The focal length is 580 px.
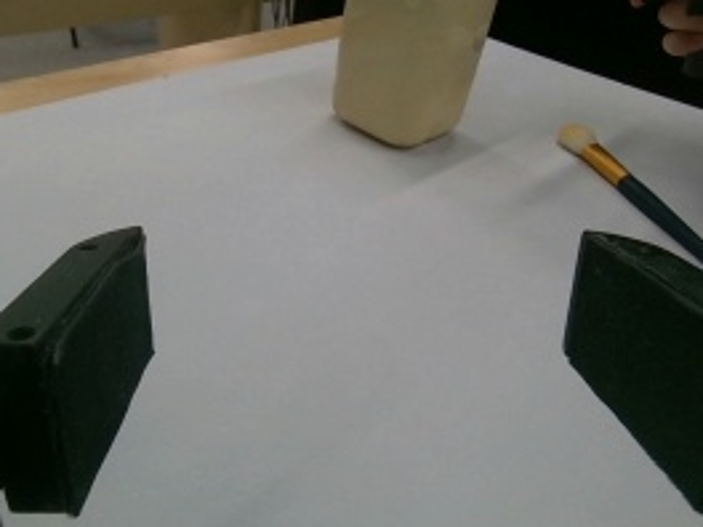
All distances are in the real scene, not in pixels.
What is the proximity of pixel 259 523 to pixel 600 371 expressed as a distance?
5.27 inches

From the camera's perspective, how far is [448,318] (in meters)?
0.29

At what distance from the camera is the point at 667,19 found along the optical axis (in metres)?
0.42

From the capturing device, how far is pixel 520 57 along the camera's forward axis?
2.075 feet

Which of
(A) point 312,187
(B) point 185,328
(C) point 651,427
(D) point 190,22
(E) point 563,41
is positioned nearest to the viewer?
(C) point 651,427

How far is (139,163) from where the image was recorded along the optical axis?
1.167 ft

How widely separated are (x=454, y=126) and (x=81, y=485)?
0.41 meters

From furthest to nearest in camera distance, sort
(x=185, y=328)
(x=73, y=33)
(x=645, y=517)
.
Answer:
(x=73, y=33) > (x=185, y=328) > (x=645, y=517)

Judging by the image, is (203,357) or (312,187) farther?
(312,187)

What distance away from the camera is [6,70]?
191.3 centimetres

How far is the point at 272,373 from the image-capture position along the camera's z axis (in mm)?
243

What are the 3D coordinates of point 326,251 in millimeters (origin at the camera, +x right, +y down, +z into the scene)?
(-15, -7, 316)

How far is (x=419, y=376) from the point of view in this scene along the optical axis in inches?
10.11

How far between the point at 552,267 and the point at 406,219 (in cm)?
8.7

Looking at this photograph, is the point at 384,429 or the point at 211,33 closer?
the point at 384,429

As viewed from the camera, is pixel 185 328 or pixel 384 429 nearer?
pixel 384 429

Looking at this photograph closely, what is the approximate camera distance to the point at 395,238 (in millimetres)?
338

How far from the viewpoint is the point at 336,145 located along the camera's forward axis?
16.35 inches

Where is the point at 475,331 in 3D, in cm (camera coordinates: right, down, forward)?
(5.9, 3.3, 28.7)

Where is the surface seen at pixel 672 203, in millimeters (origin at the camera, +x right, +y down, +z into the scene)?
(223, -42, 424)

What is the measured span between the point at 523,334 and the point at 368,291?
0.08m

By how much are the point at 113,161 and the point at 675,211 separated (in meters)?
0.38

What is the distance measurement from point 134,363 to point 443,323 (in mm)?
211
